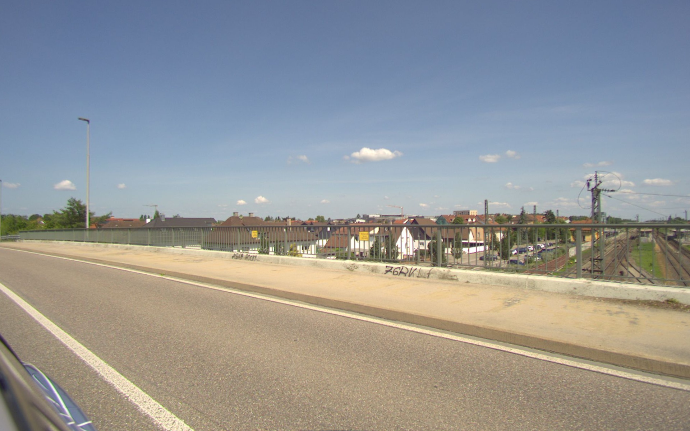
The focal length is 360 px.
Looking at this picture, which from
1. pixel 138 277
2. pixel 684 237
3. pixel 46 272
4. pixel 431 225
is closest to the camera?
pixel 684 237

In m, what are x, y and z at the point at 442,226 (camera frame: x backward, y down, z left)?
(-7.52, 0.25, -2.15)

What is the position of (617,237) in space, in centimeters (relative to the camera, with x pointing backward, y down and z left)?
(-565, 36, -437)

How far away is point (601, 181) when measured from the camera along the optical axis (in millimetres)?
20344

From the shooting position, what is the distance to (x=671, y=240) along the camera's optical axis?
5.23 m

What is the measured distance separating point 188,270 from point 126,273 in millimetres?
2105

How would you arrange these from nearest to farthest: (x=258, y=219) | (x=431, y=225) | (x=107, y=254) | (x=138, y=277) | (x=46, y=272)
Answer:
(x=431, y=225)
(x=138, y=277)
(x=46, y=272)
(x=107, y=254)
(x=258, y=219)

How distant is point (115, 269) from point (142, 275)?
226 centimetres

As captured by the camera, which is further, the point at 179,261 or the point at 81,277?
the point at 179,261

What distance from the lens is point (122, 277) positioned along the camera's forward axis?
32.4 feet

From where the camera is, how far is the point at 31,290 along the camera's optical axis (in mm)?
8246

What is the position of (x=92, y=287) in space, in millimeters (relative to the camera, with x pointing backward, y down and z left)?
(-8481, 1693, 5834)

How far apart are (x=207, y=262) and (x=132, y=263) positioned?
8.38 ft

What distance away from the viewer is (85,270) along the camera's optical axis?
38.6 feet

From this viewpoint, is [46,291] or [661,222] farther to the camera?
[46,291]

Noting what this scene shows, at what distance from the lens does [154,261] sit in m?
12.6

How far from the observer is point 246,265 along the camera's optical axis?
10911mm

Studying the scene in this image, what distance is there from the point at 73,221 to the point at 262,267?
37.5 metres

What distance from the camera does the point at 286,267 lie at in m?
10.2

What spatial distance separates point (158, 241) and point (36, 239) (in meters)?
25.3

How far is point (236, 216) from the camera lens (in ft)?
191

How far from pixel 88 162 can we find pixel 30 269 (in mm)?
14683

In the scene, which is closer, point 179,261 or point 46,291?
point 46,291
